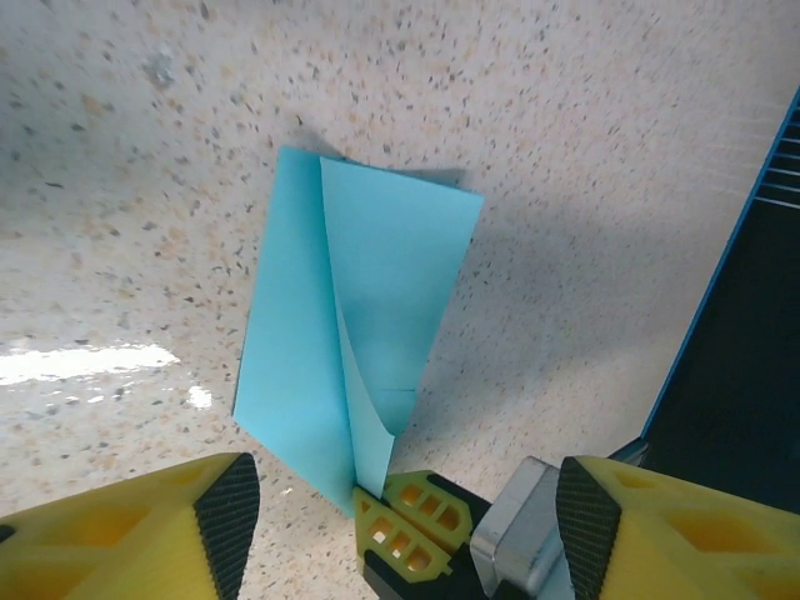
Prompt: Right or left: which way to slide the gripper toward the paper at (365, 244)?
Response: Left.

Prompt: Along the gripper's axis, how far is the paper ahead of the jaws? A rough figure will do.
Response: About 0.11m.

